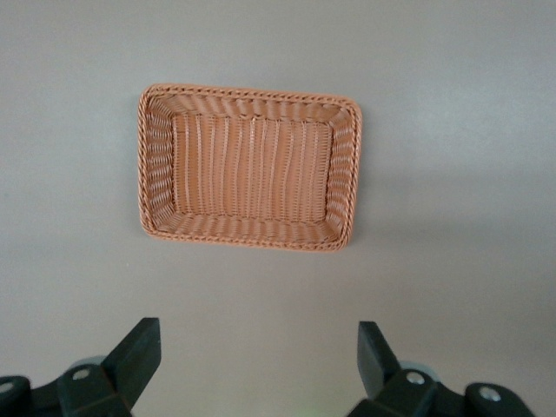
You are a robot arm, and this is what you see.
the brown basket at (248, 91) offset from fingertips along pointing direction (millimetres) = 364
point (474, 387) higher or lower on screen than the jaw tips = lower
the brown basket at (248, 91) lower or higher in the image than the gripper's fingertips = higher
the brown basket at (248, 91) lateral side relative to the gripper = left
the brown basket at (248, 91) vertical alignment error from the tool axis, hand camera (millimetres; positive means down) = -213
